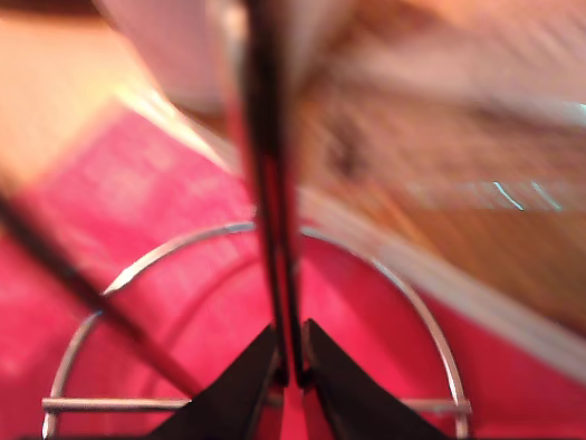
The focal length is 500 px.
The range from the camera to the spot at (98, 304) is 21.3 cm.
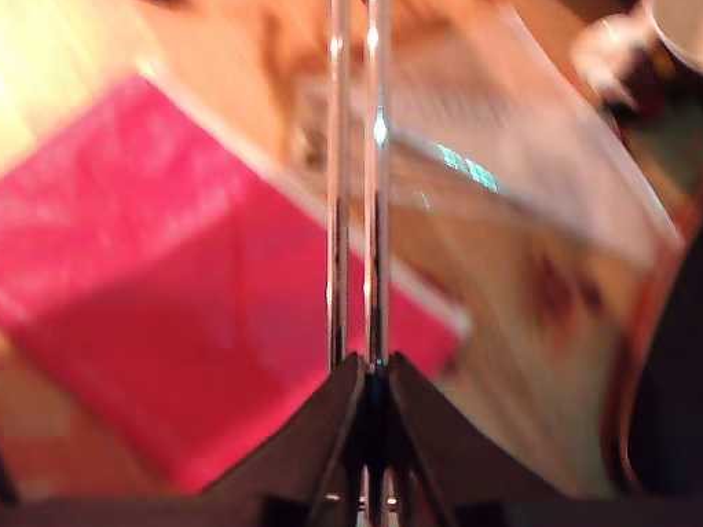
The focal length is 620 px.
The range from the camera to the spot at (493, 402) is 36.9 cm.
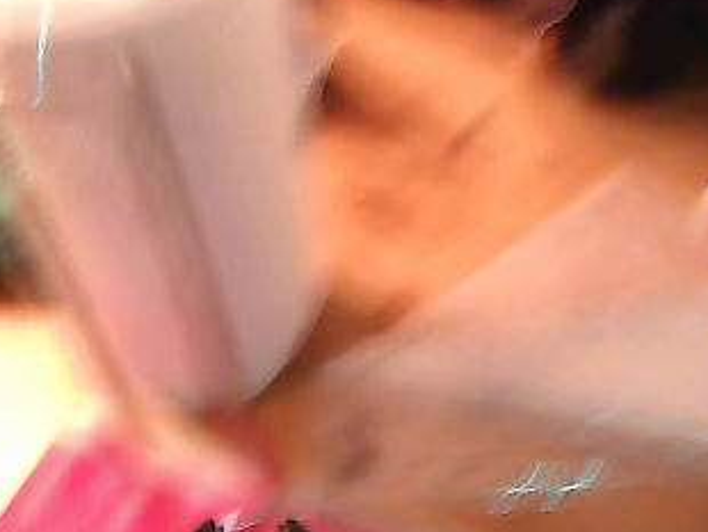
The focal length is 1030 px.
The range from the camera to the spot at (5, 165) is 37.2 cm.
